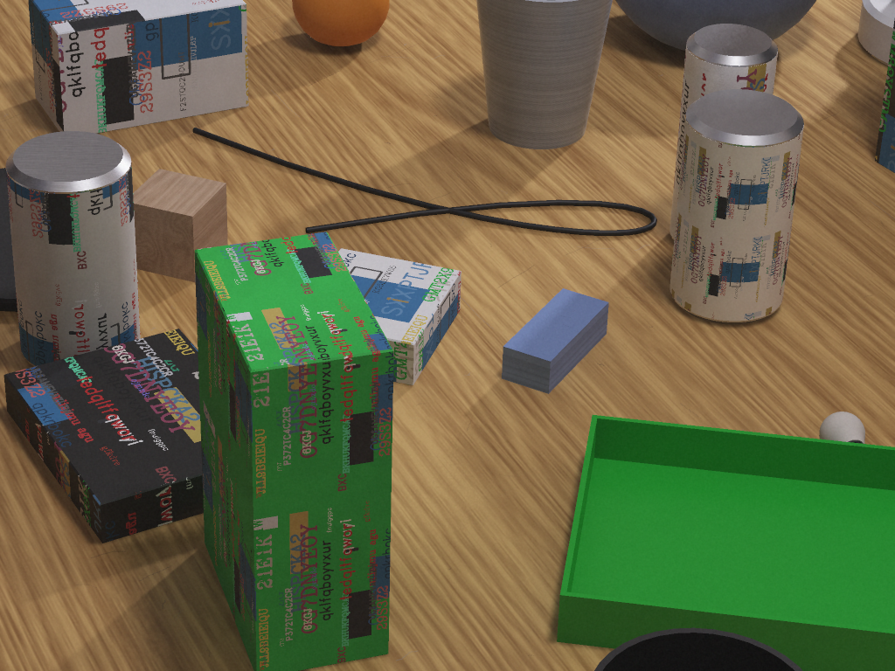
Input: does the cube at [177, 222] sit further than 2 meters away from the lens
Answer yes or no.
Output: No.
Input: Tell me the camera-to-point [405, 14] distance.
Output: Around 1.70 meters.
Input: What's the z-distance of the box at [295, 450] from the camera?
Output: Around 1.01 meters.
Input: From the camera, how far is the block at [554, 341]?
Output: Around 1.28 meters.
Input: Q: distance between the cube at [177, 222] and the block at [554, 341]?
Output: Around 0.24 meters.
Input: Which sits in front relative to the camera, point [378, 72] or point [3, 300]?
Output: Point [3, 300].
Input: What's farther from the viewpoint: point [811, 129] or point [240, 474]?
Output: Point [811, 129].
